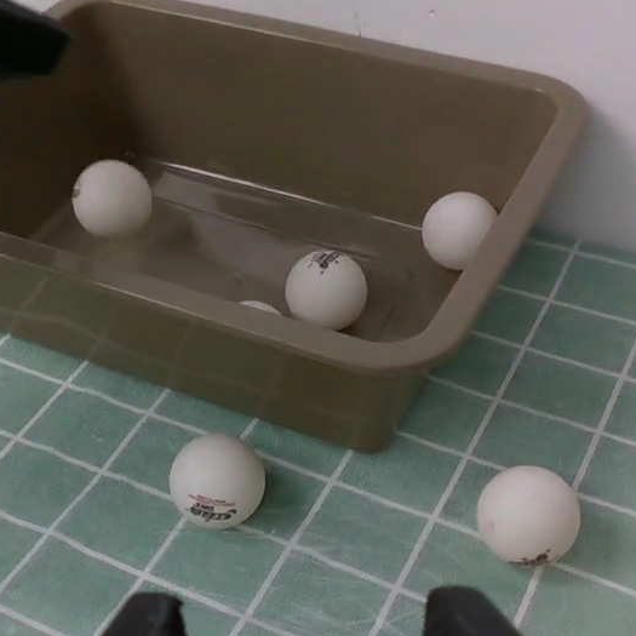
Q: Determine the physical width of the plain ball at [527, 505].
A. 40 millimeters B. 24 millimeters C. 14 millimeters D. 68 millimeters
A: A
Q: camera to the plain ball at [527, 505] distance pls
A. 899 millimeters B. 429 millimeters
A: B
